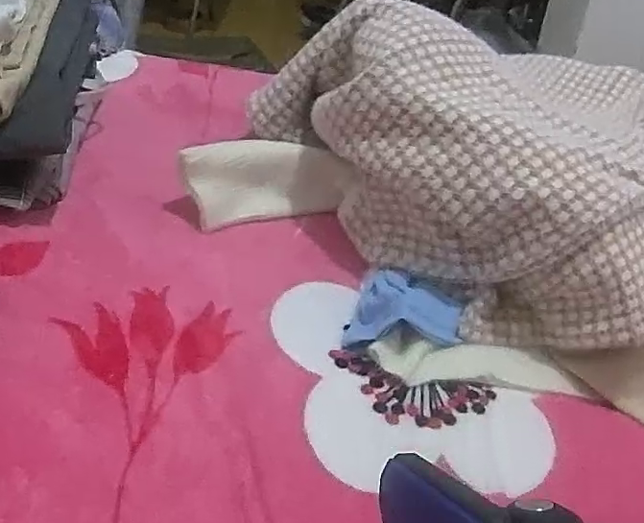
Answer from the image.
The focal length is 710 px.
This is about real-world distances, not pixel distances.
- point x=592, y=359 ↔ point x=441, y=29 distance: 294mm.
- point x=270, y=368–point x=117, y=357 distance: 105mm.
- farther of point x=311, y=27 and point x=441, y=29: Point x=311, y=27.
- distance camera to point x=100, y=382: 444mm.
